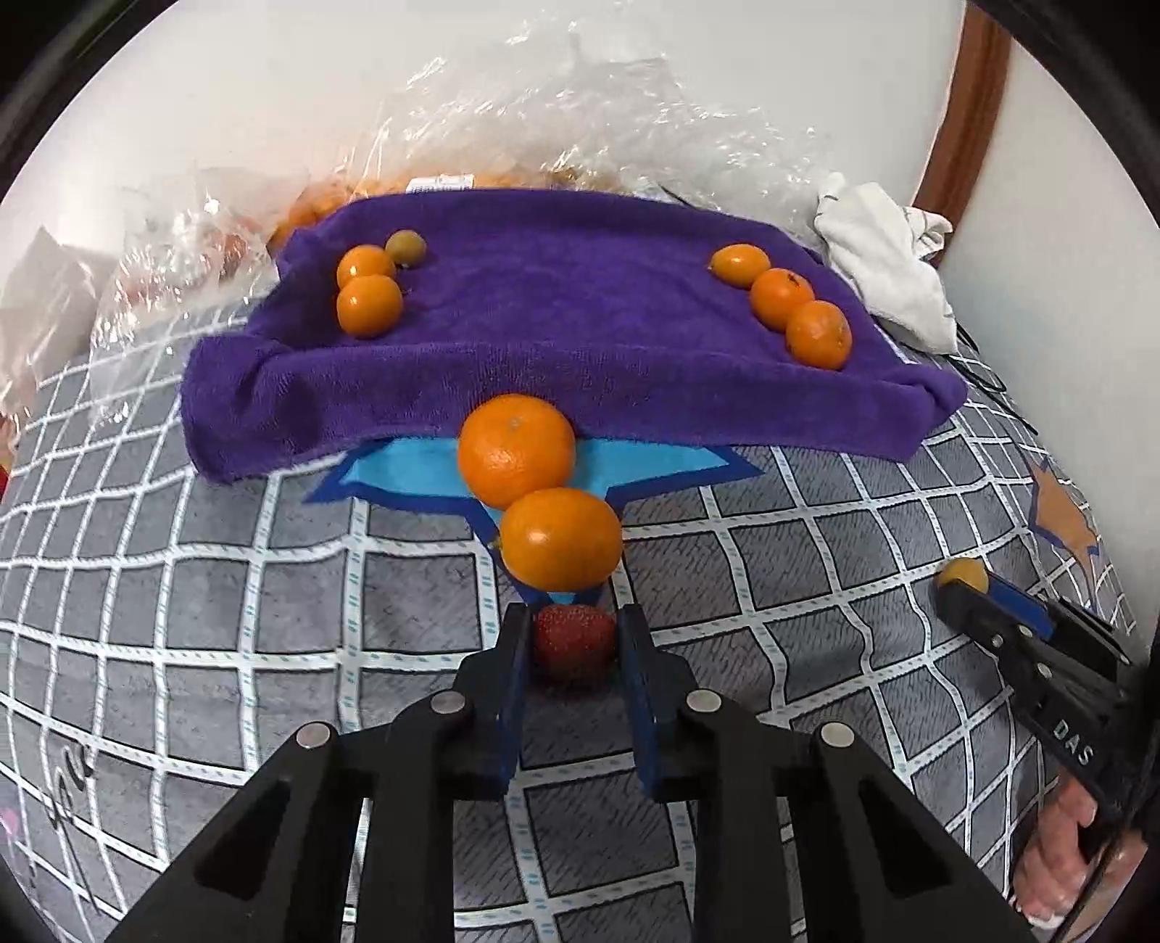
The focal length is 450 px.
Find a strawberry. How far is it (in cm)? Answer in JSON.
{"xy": [573, 640], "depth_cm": 11.0}
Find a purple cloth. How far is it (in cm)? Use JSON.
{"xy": [586, 302], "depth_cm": 22.6}
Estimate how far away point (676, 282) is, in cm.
25.5
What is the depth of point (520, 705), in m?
0.088
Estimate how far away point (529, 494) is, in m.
0.130
